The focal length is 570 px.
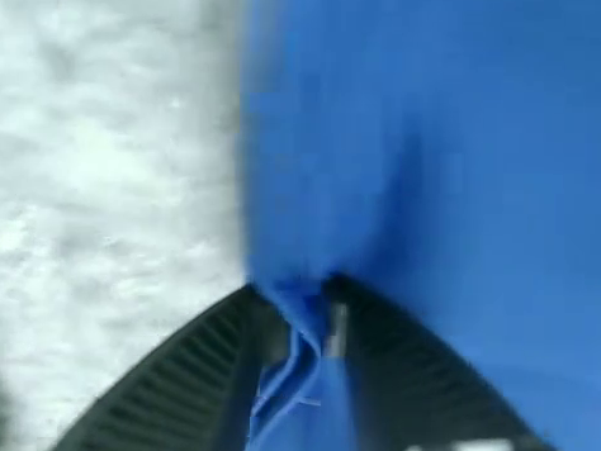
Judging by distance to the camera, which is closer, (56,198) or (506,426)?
(506,426)

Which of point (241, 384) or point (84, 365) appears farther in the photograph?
point (84, 365)

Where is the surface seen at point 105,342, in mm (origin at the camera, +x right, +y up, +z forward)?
(-47, -28, 143)

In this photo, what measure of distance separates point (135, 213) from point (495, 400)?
7.9 cm

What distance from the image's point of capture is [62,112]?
0.110 m

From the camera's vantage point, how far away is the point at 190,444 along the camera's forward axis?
86 mm

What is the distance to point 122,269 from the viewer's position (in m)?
0.130

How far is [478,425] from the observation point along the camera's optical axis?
3.35 inches

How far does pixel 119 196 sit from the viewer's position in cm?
12.0

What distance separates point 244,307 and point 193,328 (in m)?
0.012

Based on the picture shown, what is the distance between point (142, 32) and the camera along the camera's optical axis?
0.333 ft

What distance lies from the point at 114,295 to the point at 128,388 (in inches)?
1.74

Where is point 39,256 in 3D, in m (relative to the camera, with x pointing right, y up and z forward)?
(-0.057, -0.007, 0.128)

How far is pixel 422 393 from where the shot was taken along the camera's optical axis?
0.093m

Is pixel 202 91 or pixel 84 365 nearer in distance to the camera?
pixel 202 91

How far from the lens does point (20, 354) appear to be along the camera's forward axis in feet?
0.475

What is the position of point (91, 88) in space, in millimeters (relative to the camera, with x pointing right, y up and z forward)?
(-39, 26, 107)

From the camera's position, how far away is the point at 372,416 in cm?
9.0

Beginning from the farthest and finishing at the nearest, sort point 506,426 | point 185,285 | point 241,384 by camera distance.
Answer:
point 185,285
point 241,384
point 506,426

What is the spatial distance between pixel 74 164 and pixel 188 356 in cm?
4.6

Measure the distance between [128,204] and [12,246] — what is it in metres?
0.028

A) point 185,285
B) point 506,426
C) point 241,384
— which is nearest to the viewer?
point 506,426
